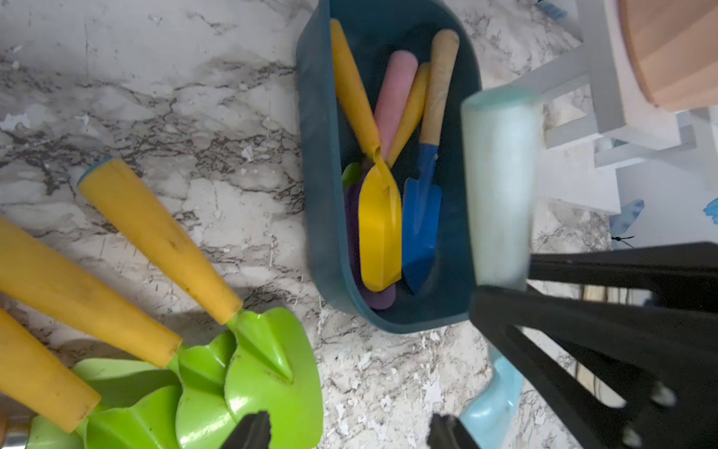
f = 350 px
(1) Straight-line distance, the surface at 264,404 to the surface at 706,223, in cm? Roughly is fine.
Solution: 75cm
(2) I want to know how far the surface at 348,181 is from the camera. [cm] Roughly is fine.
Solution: 27cm
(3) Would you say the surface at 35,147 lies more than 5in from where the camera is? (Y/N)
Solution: Y
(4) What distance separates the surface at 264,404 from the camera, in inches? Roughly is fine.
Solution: 8in
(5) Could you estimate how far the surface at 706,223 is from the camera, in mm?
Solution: 598mm
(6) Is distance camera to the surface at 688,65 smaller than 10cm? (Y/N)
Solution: N
